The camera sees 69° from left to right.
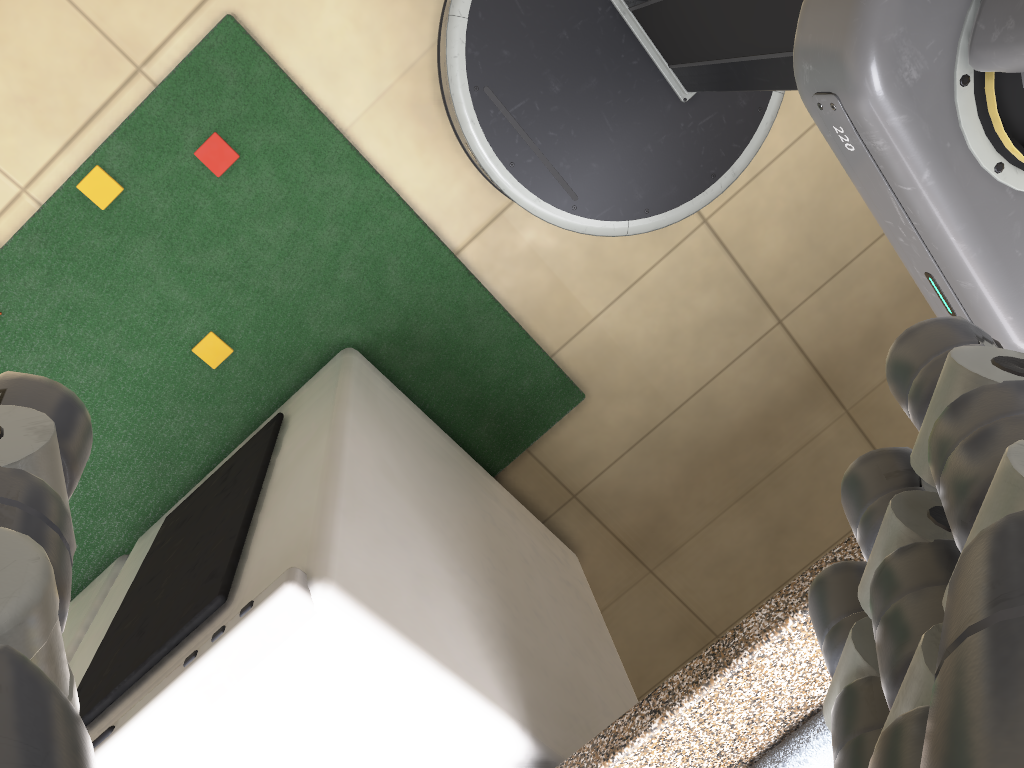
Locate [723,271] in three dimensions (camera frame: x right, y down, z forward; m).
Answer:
(0.477, -0.254, 1.670)

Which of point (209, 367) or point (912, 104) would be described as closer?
point (912, 104)

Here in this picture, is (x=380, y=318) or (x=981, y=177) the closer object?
(x=981, y=177)

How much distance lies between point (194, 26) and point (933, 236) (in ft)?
4.415

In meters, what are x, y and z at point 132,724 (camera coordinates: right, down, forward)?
(-0.423, 0.380, 0.826)

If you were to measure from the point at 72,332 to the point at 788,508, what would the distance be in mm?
1719

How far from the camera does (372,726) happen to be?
879 mm

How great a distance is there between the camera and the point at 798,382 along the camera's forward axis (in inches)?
71.08

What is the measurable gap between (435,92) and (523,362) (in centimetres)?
58.7

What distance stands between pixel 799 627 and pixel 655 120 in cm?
85.5

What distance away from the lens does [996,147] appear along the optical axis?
0.392 m

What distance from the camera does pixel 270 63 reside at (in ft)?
4.461

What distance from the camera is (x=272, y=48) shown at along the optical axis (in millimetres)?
1367

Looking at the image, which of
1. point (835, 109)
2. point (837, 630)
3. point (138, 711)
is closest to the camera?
point (837, 630)

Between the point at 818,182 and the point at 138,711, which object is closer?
the point at 138,711

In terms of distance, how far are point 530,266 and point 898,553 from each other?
1492 mm

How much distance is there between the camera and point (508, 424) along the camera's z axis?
1.700 meters

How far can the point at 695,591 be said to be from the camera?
1987 mm

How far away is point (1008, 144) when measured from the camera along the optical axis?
1.253 feet

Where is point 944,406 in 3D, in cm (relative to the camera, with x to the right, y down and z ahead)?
(7.2, 0.4, 12.3)

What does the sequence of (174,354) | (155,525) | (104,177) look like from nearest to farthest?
(104,177) → (174,354) → (155,525)

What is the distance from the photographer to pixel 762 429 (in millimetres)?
1837

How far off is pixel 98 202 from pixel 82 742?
1.546 meters
